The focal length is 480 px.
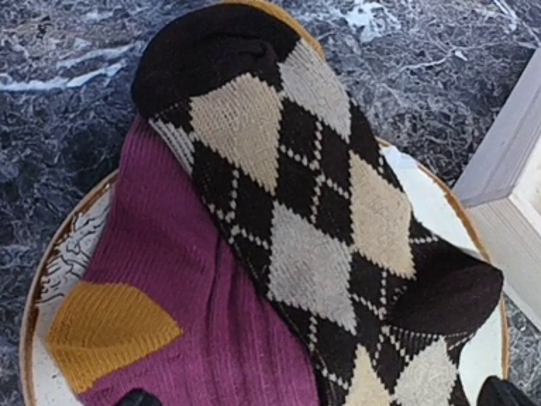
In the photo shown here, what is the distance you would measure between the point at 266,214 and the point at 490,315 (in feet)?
0.367

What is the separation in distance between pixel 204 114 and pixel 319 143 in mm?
44

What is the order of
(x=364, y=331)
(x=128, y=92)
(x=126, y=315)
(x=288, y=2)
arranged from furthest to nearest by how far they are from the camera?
(x=288, y=2)
(x=128, y=92)
(x=364, y=331)
(x=126, y=315)

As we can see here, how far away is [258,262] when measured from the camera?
0.581ft

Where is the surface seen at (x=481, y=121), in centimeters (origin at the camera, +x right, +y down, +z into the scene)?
(11.8, -4.4, 25.1)

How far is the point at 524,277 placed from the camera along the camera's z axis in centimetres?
21.1

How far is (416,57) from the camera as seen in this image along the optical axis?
0.801 feet

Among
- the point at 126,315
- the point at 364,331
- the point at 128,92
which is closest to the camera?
the point at 126,315

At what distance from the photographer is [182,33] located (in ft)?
0.562

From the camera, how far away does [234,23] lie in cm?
17.5

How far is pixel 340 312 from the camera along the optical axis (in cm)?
17.2

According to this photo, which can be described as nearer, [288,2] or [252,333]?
[252,333]

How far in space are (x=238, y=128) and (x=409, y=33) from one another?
136 millimetres

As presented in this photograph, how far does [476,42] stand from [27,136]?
0.248 meters

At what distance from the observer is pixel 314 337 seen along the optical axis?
0.542 feet

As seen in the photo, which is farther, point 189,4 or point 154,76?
point 189,4

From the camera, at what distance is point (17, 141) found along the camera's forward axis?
0.582ft

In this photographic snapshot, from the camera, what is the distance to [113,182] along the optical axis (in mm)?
162

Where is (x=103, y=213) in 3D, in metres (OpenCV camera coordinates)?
(-0.058, 0.004, 0.163)

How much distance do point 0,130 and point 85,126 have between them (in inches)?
1.43

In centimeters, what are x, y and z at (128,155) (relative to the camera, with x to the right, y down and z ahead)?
(-4.8, -1.5, 15.9)

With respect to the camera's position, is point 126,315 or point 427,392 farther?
point 427,392

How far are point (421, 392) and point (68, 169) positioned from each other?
17.2cm
